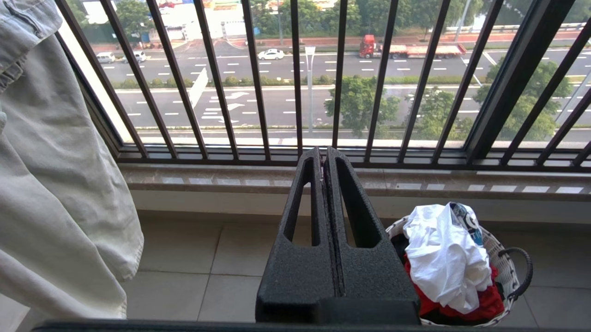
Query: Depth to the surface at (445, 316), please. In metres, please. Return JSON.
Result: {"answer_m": 0.809}
